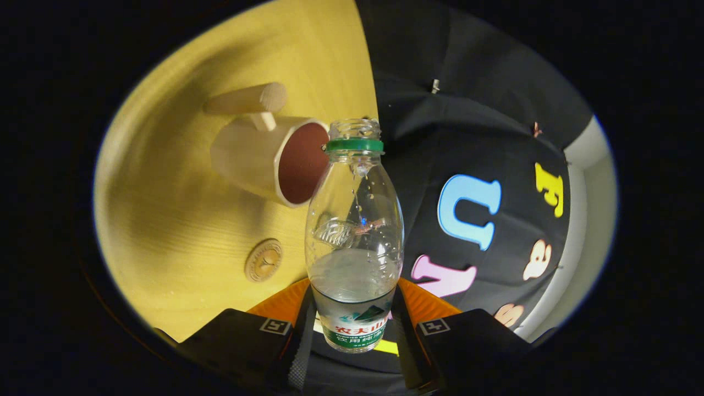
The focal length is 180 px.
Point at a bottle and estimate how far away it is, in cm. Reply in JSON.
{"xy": [355, 219], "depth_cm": 9.1}
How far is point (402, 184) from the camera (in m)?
0.691
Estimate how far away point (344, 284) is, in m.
0.092
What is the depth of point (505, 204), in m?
0.593
